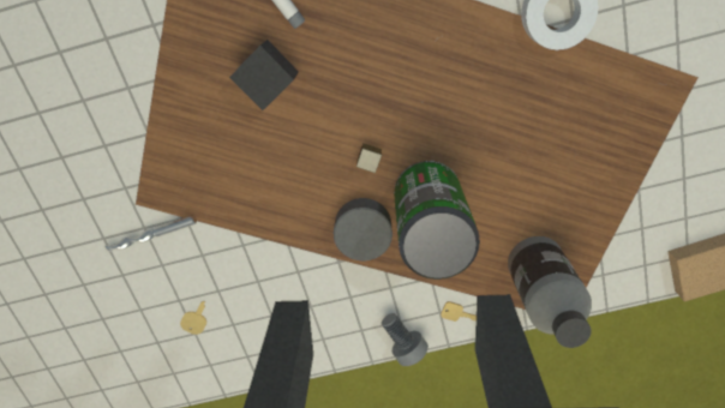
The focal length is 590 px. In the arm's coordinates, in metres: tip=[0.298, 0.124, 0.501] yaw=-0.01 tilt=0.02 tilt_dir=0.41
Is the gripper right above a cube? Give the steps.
Cube: pixel (264, 75)
Going straight down, the gripper lands at: (377, 62)
Gap right in the picture ≈ -0.096 m
Gap up in the picture ≈ 0.000 m
Picture right, in the arm's axes = (cos(yaw), sin(yaw)) = (cos(-0.01), sin(-0.01)) = (1.000, -0.010)
Picture up, in the arm's axes = (-sin(yaw), cos(yaw)) = (0.010, 1.000)
Move = gap right * picture right + gap up * picture up = -0.096 * (1.000, -0.010) + 0.000 * (0.010, 1.000) = (-0.096, 0.001) m
Target = tip + move = (0.298, 0.124) + (-0.096, 0.001) = (0.202, 0.125) m
Distance to move = sqrt((-0.096)^2 + 0.001^2) = 0.096 m
Lined up (within 0.02 m)? 0.096 >= 0.02, so no
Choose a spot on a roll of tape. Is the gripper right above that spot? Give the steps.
Roll of tape: pixel (576, 23)
Going straight down, the gripper lands at: (377, 62)
Gap right in the picture ≈ 0.171 m
Gap up in the picture ≈ 0.030 m
Picture right, in the arm's axes = (cos(yaw), sin(yaw)) = (cos(-0.01), sin(-0.01)) = (1.000, -0.010)
Picture up, in the arm's axes = (-sin(yaw), cos(yaw)) = (0.010, 1.000)
Move = gap right * picture right + gap up * picture up = 0.171 * (1.000, -0.010) + 0.030 * (0.010, 1.000) = (0.171, 0.028) m
Target = tip + move = (0.298, 0.124) + (0.171, 0.028) = (0.469, 0.152) m
Distance to move = sqrt(0.171^2 + 0.028^2) = 0.173 m
Lined up (within 0.02 m)? 0.173 >= 0.02, so no
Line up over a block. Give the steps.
Block: pixel (369, 157)
Going straight down, the gripper lands at: (377, 62)
Gap right in the picture ≈ -0.011 m
Gap up in the picture ≈ -0.083 m
Picture right, in the arm's axes = (cos(yaw), sin(yaw)) = (cos(-0.01), sin(-0.01)) = (1.000, -0.010)
Picture up, in the arm's axes = (-sin(yaw), cos(yaw)) = (0.010, 1.000)
Move = gap right * picture right + gap up * picture up = -0.011 * (1.000, -0.010) + (-0.083) * (0.010, 1.000) = (-0.012, -0.083) m
Target = tip + move = (0.298, 0.124) + (-0.012, -0.083) = (0.286, 0.041) m
Distance to move = sqrt((-0.012)^2 + (-0.083)^2) = 0.084 m
Already lined up (within 0.02 m)? 0.084 >= 0.02, so no
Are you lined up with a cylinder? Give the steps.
Cylinder: pixel (363, 229)
Going straight down, the gripper lands at: (377, 62)
Gap right in the picture ≈ -0.020 m
Gap up in the picture ≈ -0.152 m
Picture right, in the arm's axes = (cos(yaw), sin(yaw)) = (cos(-0.01), sin(-0.01)) = (1.000, -0.010)
Picture up, in the arm's axes = (-sin(yaw), cos(yaw)) = (0.010, 1.000)
Move = gap right * picture right + gap up * picture up = -0.020 * (1.000, -0.010) + (-0.152) * (0.010, 1.000) = (-0.022, -0.152) m
Target = tip + move = (0.298, 0.124) + (-0.022, -0.152) = (0.276, -0.028) m
Distance to move = sqrt((-0.022)^2 + (-0.152)^2) = 0.154 m
Lined up (within 0.02 m)? 0.154 >= 0.02, so no
